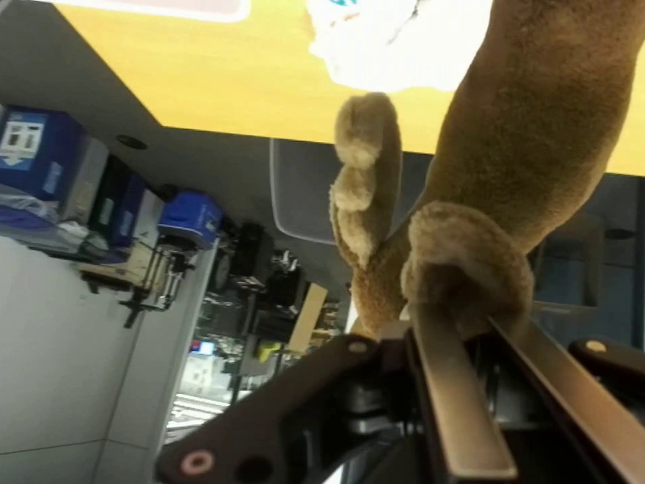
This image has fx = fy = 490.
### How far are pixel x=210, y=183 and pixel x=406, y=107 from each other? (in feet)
11.2 ft

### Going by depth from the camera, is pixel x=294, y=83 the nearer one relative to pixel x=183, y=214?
Yes.

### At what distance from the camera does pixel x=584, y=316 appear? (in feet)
It's roughly 12.1 ft from the lens.

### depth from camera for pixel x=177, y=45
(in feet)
Looks like 2.4 ft.

